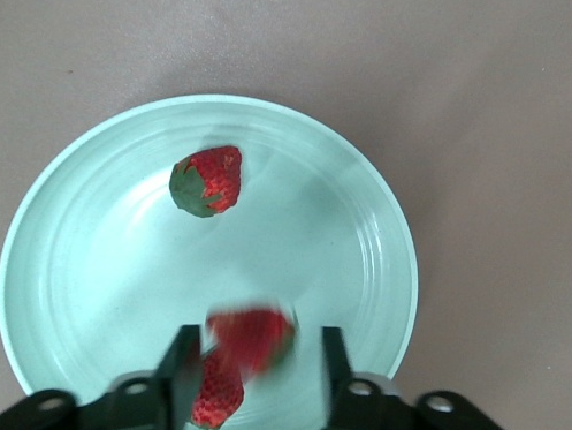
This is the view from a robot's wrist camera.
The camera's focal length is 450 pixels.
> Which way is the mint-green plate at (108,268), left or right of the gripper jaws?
For the mint-green plate at (108,268), it's left.
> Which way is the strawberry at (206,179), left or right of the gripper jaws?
For the strawberry at (206,179), it's left.
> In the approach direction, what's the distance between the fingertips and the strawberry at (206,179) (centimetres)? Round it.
About 4 centimetres along the axis.
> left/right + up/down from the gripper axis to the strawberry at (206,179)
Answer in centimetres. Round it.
Go 3 centimetres to the left and 6 centimetres up.
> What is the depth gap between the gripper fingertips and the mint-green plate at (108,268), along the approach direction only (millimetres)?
The mint-green plate at (108,268) is 59 millimetres ahead.
